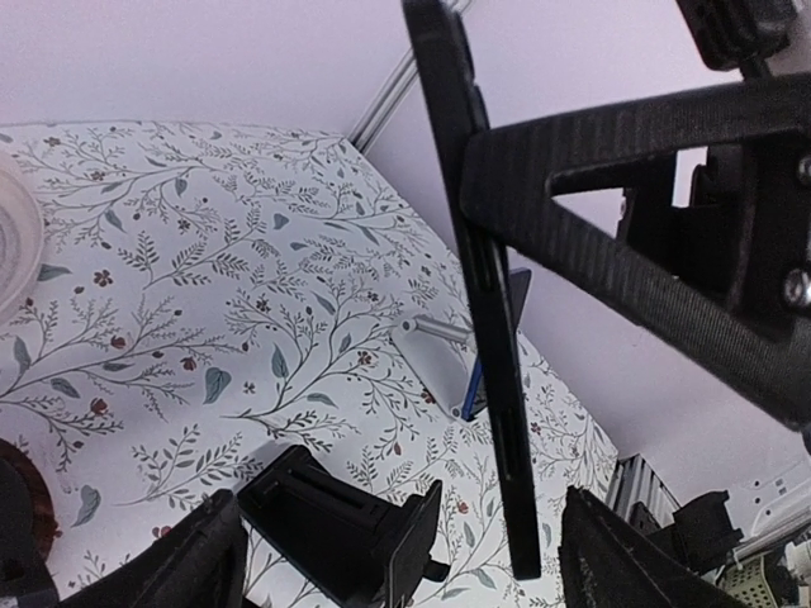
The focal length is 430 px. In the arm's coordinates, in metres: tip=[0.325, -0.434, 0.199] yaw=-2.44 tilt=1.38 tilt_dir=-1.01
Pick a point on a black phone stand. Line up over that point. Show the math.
Black phone stand: at (359, 569)
Going straight down, the gripper lands at: (215, 598)
Offset right in the picture ~ 0.091 m
Offset up in the picture ~ 0.041 m
Picture right, in the arm's axes = (cos(yaw), sin(yaw)) = (cos(-2.44), sin(-2.44)) = (-0.764, -0.645)
Picture up, in the arm's axes = (-sin(yaw), cos(yaw)) = (0.645, -0.764)
Move = offset right * picture right + offset up * picture up = 0.091 * (-0.764, -0.645) + 0.041 * (0.645, -0.764) = (-0.043, -0.090) m
Goal = tip + move = (0.325, -0.434) + (-0.043, -0.090) = (0.282, -0.524) m
Distance to move = sqrt((-0.043)**2 + (-0.090)**2) = 0.100 m
Lined up to begin with (within 0.02 m)? 0.100 >= 0.02, so no
